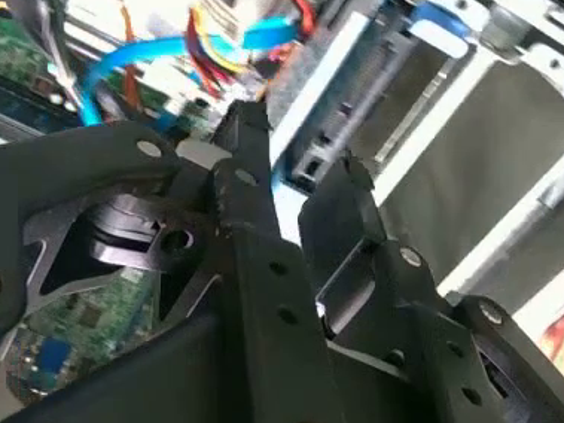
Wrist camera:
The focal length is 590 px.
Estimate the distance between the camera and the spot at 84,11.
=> ~12.6 inches.
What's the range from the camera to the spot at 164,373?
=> ~2.8 inches.
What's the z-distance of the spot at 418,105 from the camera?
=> ~7.7 inches.
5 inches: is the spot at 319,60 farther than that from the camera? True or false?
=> True.
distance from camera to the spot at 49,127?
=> ~12.6 inches.
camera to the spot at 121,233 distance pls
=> ~4.0 inches.
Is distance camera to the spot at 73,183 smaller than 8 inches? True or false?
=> True.
